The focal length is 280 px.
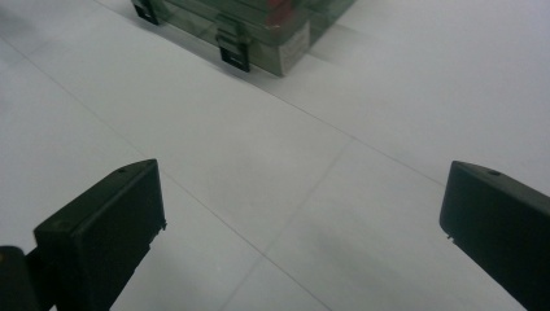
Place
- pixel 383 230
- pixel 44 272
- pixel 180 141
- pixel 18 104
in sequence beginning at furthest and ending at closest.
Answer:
pixel 18 104, pixel 180 141, pixel 383 230, pixel 44 272

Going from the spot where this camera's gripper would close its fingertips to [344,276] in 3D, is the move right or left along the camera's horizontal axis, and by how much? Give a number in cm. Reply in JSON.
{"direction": "right", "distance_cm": 2.8}

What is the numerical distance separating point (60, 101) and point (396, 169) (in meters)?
0.271

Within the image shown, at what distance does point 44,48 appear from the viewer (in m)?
0.278

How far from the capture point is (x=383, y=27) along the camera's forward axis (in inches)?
9.16

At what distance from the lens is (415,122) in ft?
0.609

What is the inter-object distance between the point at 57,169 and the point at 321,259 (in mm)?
197

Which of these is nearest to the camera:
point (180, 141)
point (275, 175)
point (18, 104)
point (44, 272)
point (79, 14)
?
point (44, 272)

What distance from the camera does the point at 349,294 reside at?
0.143m

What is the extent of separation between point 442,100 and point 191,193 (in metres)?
0.180

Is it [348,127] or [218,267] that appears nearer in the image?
[218,267]

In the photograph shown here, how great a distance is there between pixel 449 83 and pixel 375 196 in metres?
0.104

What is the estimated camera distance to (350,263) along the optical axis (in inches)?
5.89

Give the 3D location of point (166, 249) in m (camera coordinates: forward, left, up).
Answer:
(0.166, 0.064, -0.056)

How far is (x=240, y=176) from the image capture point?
7.19 inches

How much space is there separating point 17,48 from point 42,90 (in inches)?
3.16

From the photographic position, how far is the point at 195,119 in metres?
0.210

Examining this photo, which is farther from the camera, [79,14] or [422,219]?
[79,14]

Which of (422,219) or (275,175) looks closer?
(422,219)

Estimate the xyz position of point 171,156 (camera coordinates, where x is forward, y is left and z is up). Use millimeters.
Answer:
(197, 72, -1)

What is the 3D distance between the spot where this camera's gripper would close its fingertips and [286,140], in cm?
8.1

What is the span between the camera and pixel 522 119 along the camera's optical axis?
177mm

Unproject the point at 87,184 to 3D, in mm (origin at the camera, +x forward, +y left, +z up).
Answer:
(195, 130, -21)

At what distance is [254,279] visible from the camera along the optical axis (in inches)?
5.98

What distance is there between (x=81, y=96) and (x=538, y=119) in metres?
0.337

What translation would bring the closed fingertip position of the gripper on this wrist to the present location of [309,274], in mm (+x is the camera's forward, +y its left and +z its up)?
(37, -10, -57)

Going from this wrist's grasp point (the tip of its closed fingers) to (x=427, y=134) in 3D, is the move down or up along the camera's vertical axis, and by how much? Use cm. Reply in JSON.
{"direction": "up", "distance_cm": 2.0}
